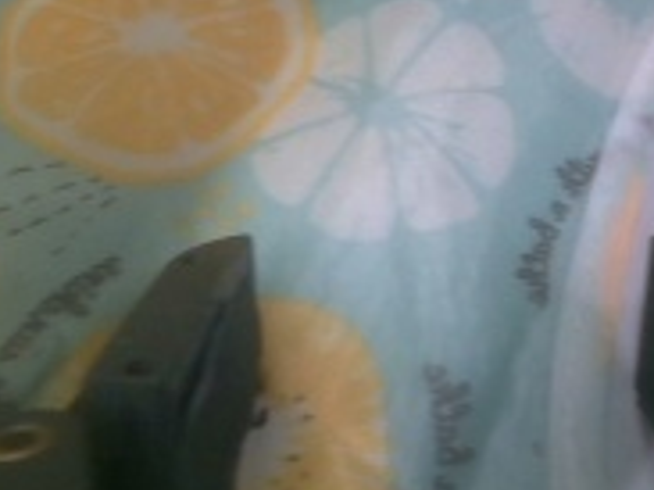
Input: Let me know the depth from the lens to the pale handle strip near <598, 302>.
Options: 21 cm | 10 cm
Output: 10 cm
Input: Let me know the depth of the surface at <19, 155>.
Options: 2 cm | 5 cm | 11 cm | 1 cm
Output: 11 cm
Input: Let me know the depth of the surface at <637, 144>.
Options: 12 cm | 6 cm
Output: 12 cm
